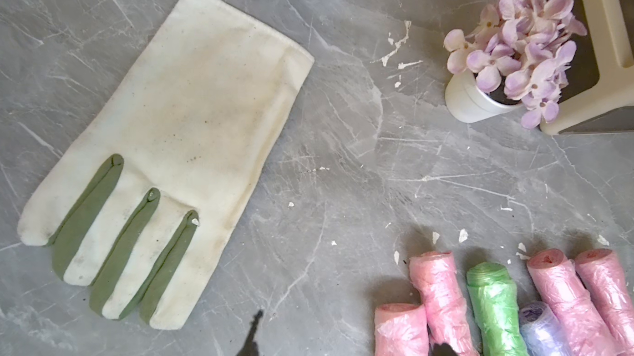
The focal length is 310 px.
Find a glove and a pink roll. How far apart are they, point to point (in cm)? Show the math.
Glove: pixel (137, 204), depth ~ 23.7 cm
Pink roll: pixel (599, 268), depth ~ 28.6 cm
Offset in the image plane ~ 40.3 cm
Depth offset = 28.6 - 23.7 = 4.9 cm
Distance = sqrt(offset in the image plane**2 + depth offset**2) = sqrt(40.3**2 + 4.9**2) = 40.6 cm
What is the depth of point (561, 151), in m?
0.338
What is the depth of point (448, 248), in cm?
29.3
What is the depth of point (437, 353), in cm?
9.1
